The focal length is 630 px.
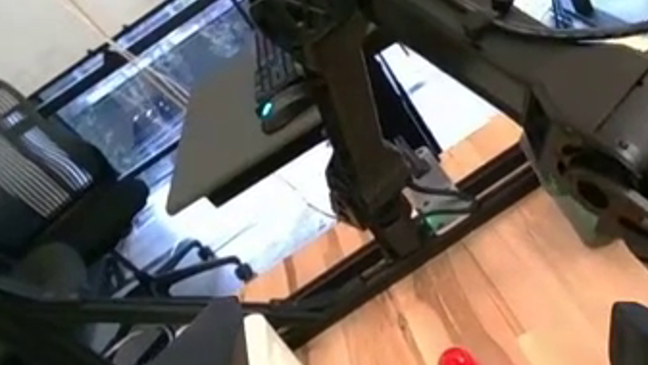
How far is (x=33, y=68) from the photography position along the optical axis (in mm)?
3154

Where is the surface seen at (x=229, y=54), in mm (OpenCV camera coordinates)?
(-435, -616, 3208)

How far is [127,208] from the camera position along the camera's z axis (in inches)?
102.68

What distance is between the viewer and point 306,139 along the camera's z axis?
3.500 feet

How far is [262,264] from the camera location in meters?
2.608

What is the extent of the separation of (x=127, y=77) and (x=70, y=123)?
14.24 inches

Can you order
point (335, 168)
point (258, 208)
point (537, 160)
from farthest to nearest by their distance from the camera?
point (258, 208) → point (335, 168) → point (537, 160)

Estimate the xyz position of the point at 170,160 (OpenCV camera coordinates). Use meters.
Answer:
(-0.719, -0.101, 3.218)

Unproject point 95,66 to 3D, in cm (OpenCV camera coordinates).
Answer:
(-103.8, -53.5, 318.6)

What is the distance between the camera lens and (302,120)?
3.514ft

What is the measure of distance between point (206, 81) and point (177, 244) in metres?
1.604

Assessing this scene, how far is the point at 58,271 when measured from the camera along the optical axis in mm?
2224

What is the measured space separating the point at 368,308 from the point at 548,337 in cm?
23.9

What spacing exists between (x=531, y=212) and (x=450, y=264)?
0.108 m

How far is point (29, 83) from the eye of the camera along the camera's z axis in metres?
3.180

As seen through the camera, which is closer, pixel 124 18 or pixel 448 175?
pixel 448 175

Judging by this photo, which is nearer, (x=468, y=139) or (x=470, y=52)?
(x=470, y=52)

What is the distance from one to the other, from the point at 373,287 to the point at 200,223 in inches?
101.14

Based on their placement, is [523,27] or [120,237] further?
[120,237]

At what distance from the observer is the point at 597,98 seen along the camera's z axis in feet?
0.921

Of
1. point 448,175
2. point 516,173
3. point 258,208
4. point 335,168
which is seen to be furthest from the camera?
point 258,208

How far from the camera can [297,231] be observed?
2.646 meters

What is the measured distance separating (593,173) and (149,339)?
2422mm
